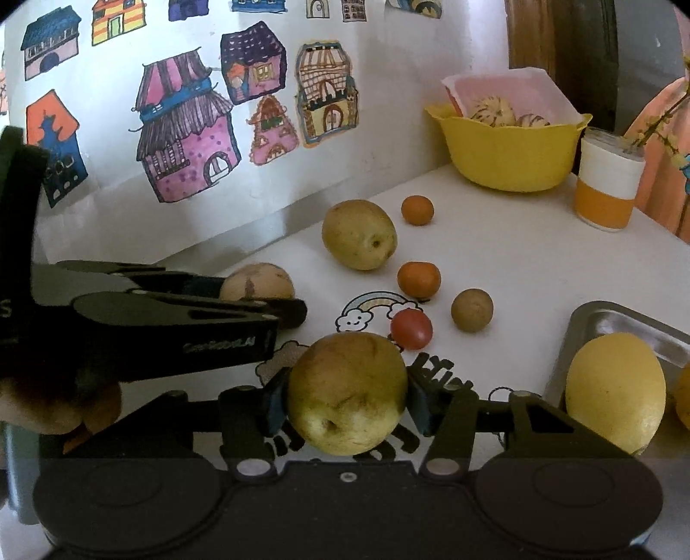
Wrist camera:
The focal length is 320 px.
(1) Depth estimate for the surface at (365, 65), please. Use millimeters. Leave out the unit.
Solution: 274
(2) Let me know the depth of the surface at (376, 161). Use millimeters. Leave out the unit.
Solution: 350
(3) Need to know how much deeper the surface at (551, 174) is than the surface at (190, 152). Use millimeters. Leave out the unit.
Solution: 97
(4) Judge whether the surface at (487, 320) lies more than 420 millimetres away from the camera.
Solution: no
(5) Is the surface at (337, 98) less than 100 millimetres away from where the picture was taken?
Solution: no
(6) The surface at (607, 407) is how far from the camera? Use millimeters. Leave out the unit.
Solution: 100
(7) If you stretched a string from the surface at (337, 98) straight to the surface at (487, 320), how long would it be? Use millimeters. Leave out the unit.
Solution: 243
